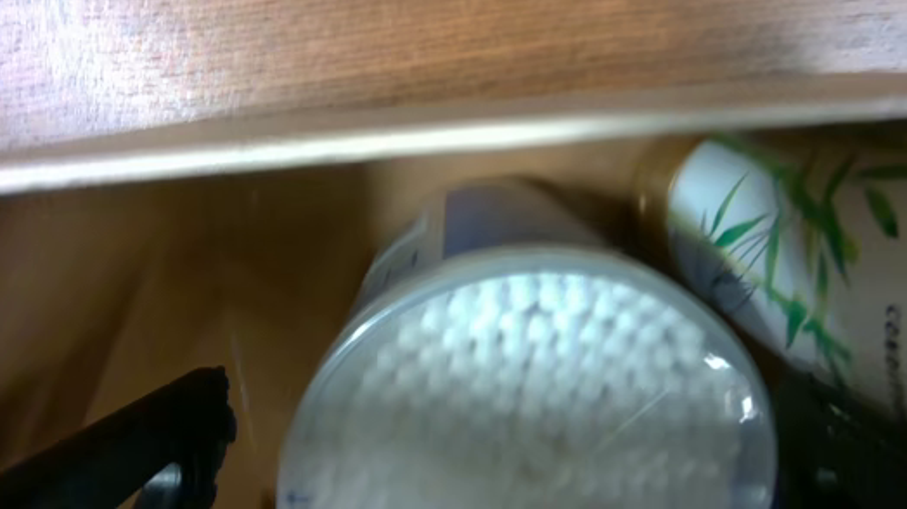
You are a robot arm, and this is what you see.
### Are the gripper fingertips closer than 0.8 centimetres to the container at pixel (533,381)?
No.

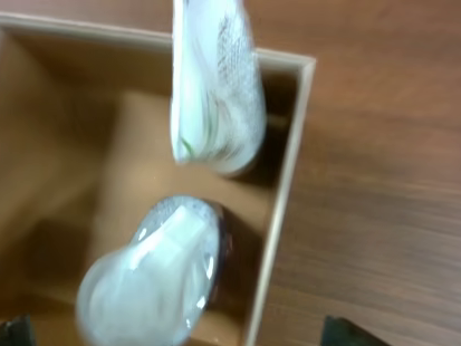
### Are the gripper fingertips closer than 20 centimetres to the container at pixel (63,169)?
No.

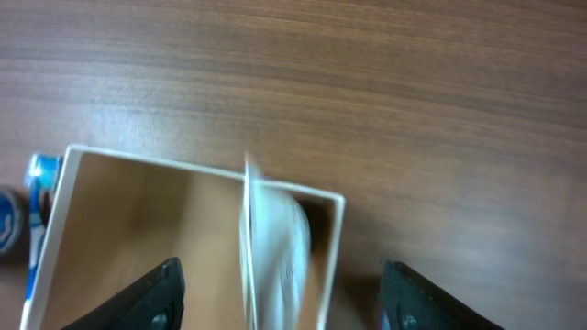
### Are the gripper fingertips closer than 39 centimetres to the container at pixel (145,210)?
Yes.

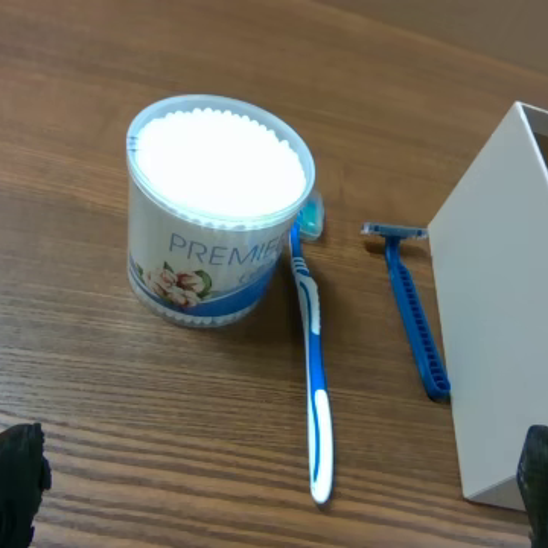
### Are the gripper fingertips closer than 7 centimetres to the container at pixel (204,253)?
No.

